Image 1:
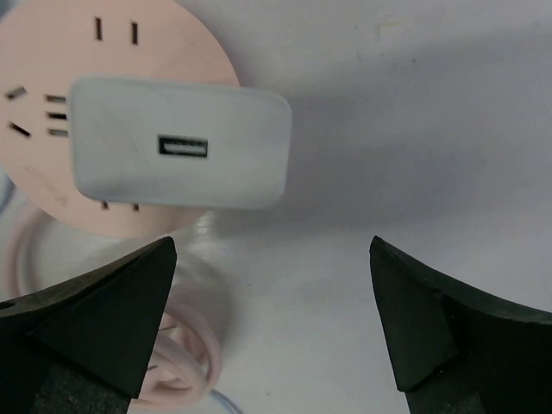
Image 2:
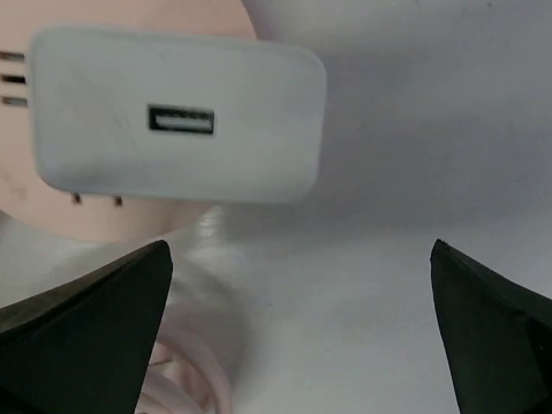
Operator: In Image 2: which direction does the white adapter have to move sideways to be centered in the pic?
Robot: right
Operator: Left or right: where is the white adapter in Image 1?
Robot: left
